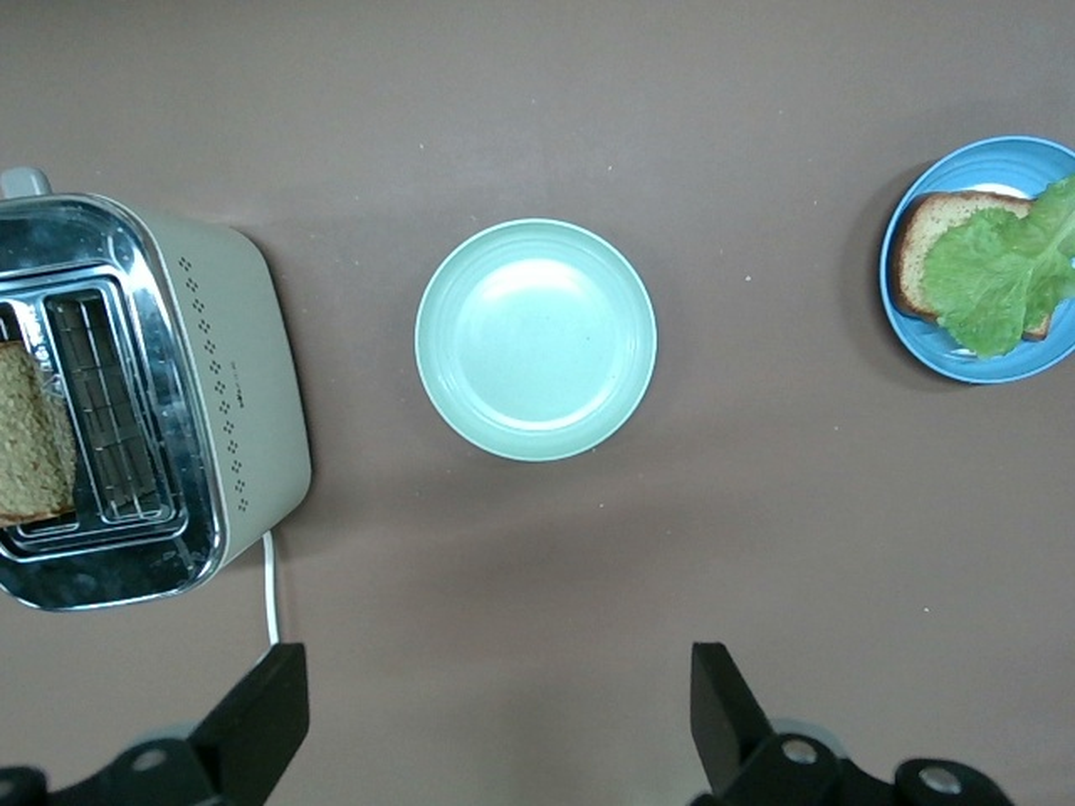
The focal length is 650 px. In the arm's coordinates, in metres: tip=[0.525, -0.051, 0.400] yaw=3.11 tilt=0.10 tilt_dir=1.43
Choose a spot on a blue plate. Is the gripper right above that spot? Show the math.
Blue plate: at (534, 331)
Going straight down, the gripper lands at: (535, 394)
Error right in the picture ≈ 0.001 m
Error up in the picture ≈ 0.054 m
Picture right, in the arm's axes = (cos(yaw), sin(yaw)) = (cos(3.11), sin(3.11)) = (-1.000, 0.032)
Picture up, in the arm's axes = (-sin(yaw), cos(yaw)) = (-0.032, -1.000)
Move = error right × picture right + error up × picture up = 0.001 × (-1.000, 0.032) + 0.054 × (-0.032, -1.000) = (-0.003, -0.054) m
Goal = tip + move = (0.525, -0.051) + (-0.003, -0.054) = (0.522, -0.105) m
Distance to move = √((-0.003)² + (-0.054)²) = 0.054 m
Lined up (within 0.02 m)? 0.054 ≥ 0.02, so no
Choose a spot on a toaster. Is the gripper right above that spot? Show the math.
Toaster: at (143, 311)
Going straight down, the gripper lands at: (535, 394)
Error right in the picture ≈ -0.222 m
Error up in the picture ≈ 0.084 m
Picture right, in the arm's axes = (cos(yaw), sin(yaw)) = (cos(3.11), sin(3.11)) = (-1.000, 0.032)
Picture up, in the arm's axes = (-sin(yaw), cos(yaw)) = (-0.032, -1.000)
Move = error right × picture right + error up × picture up = -0.222 × (-1.000, 0.032) + 0.084 × (-0.032, -1.000) = (0.219, -0.091) m
Goal = tip + move = (0.525, -0.051) + (0.219, -0.091) = (0.744, -0.142) m
Distance to move = √(0.219² + (-0.091)²) = 0.237 m
Lined up (within 0.02 m)? 0.237 ≥ 0.02, so no
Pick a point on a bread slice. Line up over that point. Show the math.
Bread slice: at (36, 427)
Going straight down, the gripper lands at: (535, 394)
Error right in the picture ≈ -0.295 m
Error up in the picture ≈ 0.017 m (as if seen from straight overhead; perspective puts the point's pixel below the landing spot)
Picture right, in the arm's axes = (cos(yaw), sin(yaw)) = (cos(3.11), sin(3.11)) = (-1.000, 0.032)
Picture up, in the arm's axes = (-sin(yaw), cos(yaw)) = (-0.032, -1.000)
Move = error right × picture right + error up × picture up = -0.295 × (-1.000, 0.032) + 0.017 × (-0.032, -1.000) = (0.294, -0.026) m
Goal = tip + move = (0.525, -0.051) + (0.294, -0.026) = (0.819, -0.077) m
Distance to move = √(0.294² + (-0.026)²) = 0.295 m
Lined up before moving (within 0.02 m)? 0.295 ≥ 0.02, so no
